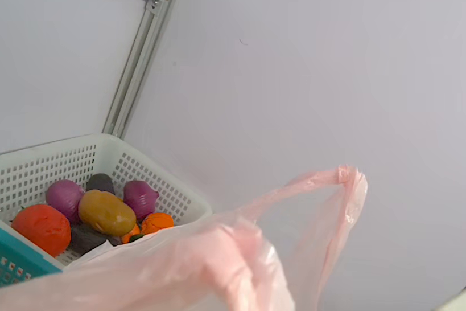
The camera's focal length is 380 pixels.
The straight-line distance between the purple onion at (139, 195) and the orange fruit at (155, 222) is 5.7 centimeters.
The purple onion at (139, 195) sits 70.0 centimeters from the camera.
